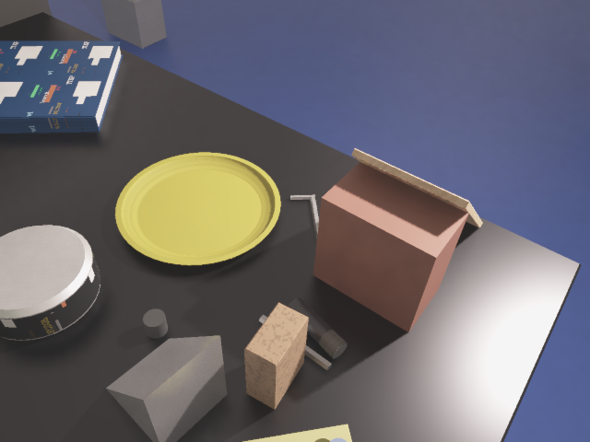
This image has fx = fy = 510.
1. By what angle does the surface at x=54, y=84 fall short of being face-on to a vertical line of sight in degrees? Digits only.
0
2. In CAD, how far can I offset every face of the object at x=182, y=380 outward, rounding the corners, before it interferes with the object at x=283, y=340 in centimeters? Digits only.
1.3
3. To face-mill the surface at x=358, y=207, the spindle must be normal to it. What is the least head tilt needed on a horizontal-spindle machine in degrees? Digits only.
90
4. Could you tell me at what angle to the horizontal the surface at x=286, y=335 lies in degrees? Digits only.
0
